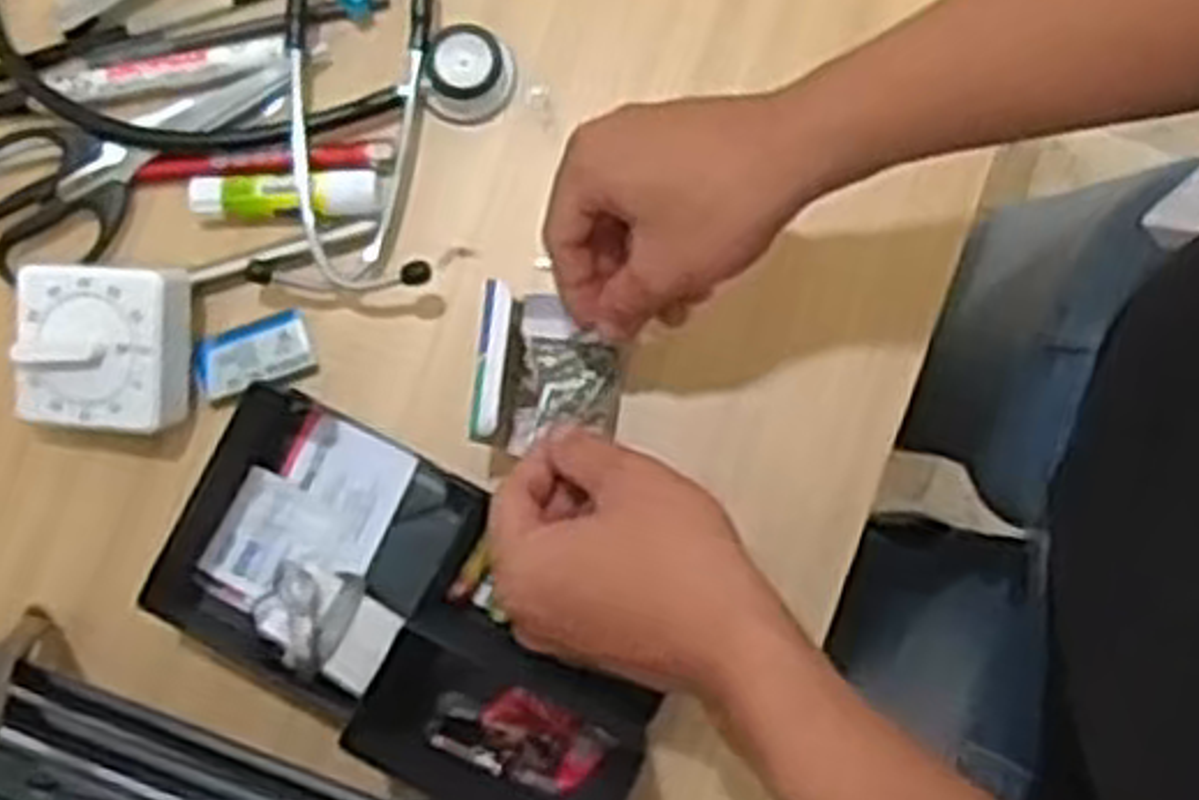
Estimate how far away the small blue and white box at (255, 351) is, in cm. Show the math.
Edges: (195, 378), (313, 339)
Physical span ≈ 5.5 cm
Span in pixels = √((313 − 195)² + (378 − 339)²) = 124 px
Focal length ≈ 1480 px
Distance = focal length × physical span / span in pixels = 1480 × 5.5 / 124 = 65.6 cm
